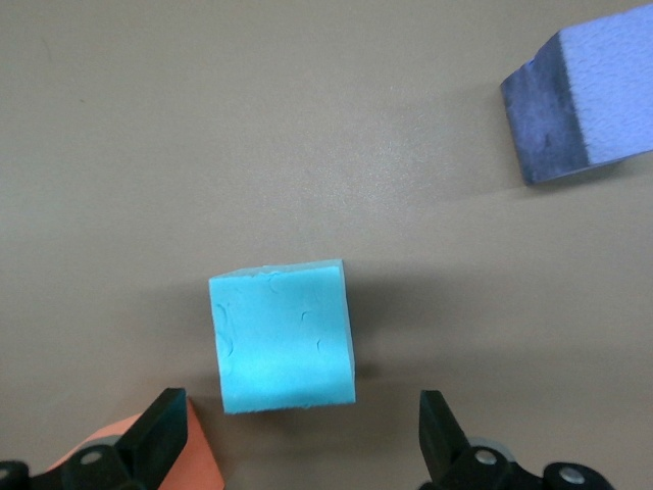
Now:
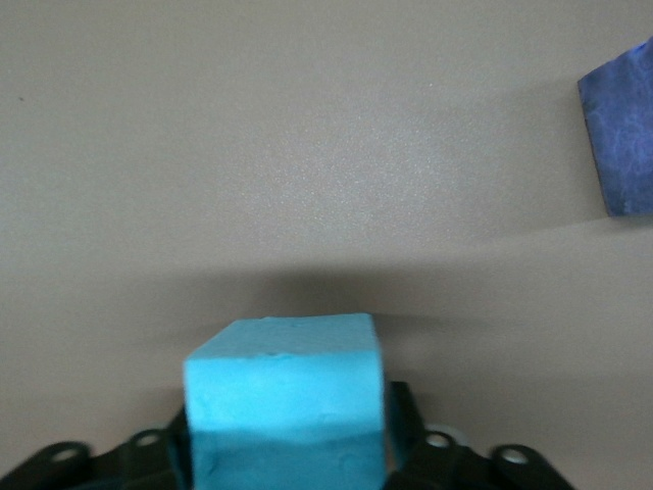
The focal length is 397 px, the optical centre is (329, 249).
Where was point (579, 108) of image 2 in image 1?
[502, 104]
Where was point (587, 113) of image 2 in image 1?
[507, 108]
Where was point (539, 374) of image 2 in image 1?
[476, 305]
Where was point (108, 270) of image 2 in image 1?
[148, 230]
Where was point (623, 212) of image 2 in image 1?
[532, 180]
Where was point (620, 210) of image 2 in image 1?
[530, 179]
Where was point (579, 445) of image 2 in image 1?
[506, 358]
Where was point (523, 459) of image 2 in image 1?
on the gripper
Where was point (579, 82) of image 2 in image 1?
[500, 85]
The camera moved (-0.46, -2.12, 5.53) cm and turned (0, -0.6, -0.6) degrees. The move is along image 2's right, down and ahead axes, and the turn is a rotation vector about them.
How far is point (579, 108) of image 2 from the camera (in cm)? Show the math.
In image 1: (502, 104)
Lens distortion: small
With the camera's turn undone = (502, 104) rotated by (0, 0.6, 0.6) degrees = (508, 105)
Disparity in x = 508 - 579 = -71 px
Pixels from centre = 508 - 329 = 179 px
Depth = (focal length * move right - pixels from centre * move ahead) / disparity = (397 * (-0.46) - 179 * 5.53) / (-71) = (-182.62 - 989.87) / (-71) = -1172.49 / (-71) = 16.5 cm
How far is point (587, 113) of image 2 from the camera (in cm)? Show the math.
In image 1: (507, 108)
Lens distortion: small
With the camera's turn undone = (507, 108) rotated by (0, 0.6, 0.6) degrees = (513, 109)
Disparity in x = 513 - 587 = -74 px
Pixels from centre = 513 - 329 = 184 px
Depth = (focal length * move right - pixels from centre * move ahead) / disparity = (397 * (-0.46) - 184 * 5.53) / (-74) = (-182.62 - 1017.52) / (-74) = -1200.14 / (-74) = 16.2 cm
